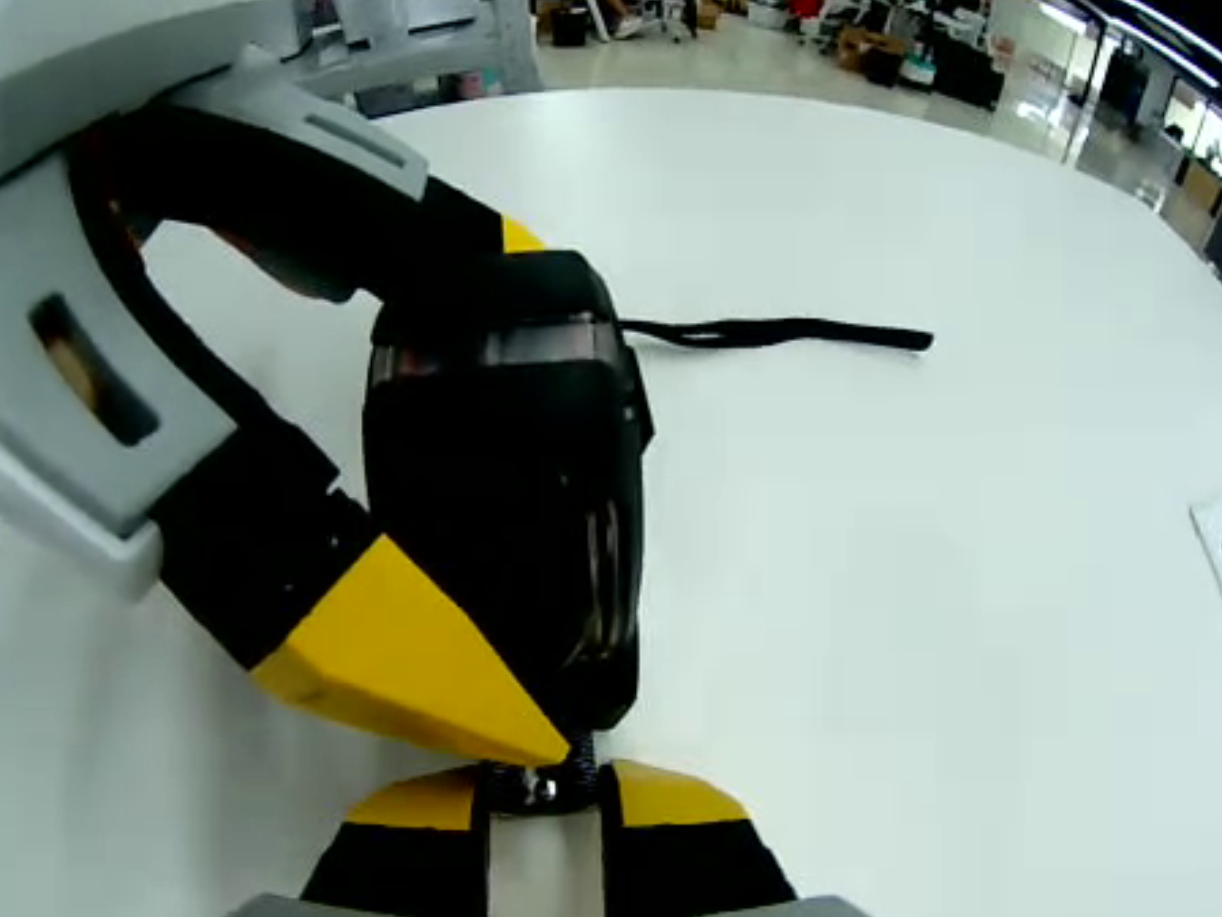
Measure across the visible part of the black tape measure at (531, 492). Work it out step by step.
Real size ≈ 4.1 cm
Endpoints: (368, 492), (643, 492)
Size in pixels = 643 − 368 = 275 px
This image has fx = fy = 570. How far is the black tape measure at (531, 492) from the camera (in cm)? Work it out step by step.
Depth = focal length × real size / size in pixels = 570 × 4.1 / 275 = 8.5 cm
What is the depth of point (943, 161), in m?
0.313
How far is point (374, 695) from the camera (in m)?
0.067
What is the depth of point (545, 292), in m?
0.084
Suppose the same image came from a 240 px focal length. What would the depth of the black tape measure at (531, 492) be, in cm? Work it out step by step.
Depth = focal length × real size / size in pixels = 240 × 4.1 / 275 = 3.6 cm
